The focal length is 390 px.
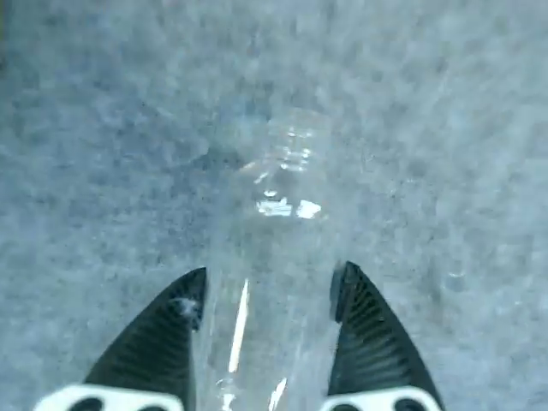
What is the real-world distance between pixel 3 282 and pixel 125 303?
4.0cm

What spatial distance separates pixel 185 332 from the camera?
3.71 inches

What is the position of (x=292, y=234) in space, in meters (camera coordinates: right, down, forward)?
(0.003, 0.010, 0.142)

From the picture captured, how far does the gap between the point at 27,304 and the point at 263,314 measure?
0.081 meters

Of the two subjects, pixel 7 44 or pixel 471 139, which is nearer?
pixel 7 44

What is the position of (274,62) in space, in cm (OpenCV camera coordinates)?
(-0.3, -5.0, 13.4)

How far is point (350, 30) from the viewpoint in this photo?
0.137 meters

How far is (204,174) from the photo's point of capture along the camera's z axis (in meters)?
0.135

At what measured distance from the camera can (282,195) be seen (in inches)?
5.49

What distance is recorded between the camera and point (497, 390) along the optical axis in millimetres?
162

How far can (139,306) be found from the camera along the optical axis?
0.451 feet

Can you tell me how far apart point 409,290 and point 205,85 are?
0.108 m

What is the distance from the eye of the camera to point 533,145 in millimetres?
151

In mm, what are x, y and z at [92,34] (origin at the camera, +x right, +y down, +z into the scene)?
(-62, -55, 125)

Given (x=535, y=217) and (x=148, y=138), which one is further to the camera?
(x=535, y=217)

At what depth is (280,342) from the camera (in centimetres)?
14.1

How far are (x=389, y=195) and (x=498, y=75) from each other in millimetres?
62

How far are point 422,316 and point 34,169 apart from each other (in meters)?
0.150

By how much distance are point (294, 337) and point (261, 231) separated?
4.1cm

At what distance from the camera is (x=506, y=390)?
16.3 centimetres

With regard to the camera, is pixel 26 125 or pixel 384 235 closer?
pixel 26 125
